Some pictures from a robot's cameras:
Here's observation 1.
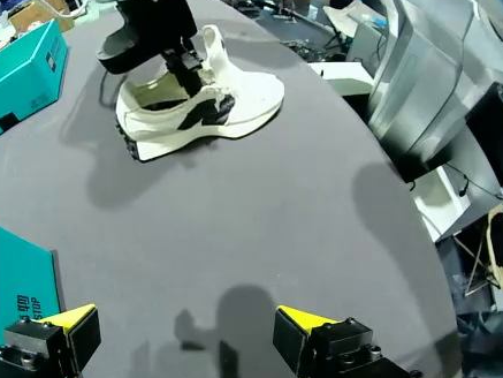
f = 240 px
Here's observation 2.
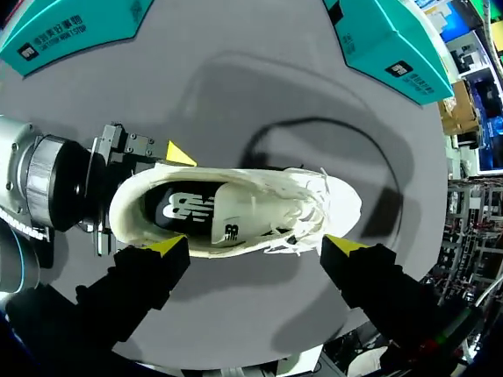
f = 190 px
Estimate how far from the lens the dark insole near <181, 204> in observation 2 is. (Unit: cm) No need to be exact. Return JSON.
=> {"estimate_cm": 18}
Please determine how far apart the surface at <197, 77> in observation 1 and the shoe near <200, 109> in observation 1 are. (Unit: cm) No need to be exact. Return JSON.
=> {"estimate_cm": 5}
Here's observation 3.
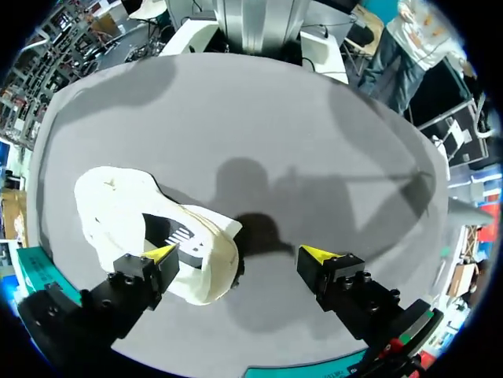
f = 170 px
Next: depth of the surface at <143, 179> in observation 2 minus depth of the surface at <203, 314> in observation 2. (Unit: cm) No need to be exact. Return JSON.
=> {"estimate_cm": -11}
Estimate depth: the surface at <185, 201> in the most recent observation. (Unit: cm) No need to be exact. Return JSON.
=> {"estimate_cm": 22}
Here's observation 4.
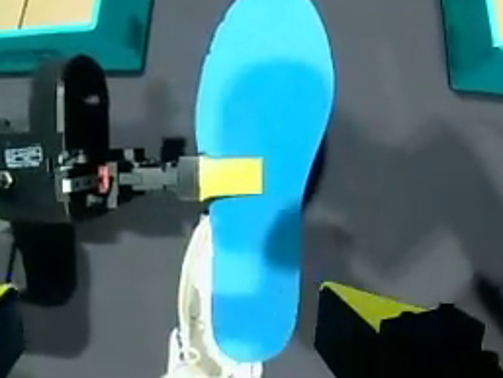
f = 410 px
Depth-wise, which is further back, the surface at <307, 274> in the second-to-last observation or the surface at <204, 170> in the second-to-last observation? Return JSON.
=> {"estimate": "surface at <204, 170> in the second-to-last observation"}
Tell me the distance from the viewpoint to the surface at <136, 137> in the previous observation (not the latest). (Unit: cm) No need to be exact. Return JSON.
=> {"estimate_cm": 23}
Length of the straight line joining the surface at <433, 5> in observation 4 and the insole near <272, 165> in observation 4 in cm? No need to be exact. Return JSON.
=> {"estimate_cm": 38}
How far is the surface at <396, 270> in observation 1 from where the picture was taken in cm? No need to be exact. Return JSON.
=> {"estimate_cm": 32}
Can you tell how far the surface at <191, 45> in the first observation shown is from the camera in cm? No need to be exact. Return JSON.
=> {"estimate_cm": 24}
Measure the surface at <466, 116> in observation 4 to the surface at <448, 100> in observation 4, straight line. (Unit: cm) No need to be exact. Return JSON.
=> {"estimate_cm": 3}
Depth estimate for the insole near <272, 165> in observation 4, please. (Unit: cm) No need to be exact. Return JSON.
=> {"estimate_cm": 26}
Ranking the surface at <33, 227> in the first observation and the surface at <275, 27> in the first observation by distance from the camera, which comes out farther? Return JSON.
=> {"estimate": "surface at <275, 27> in the first observation"}
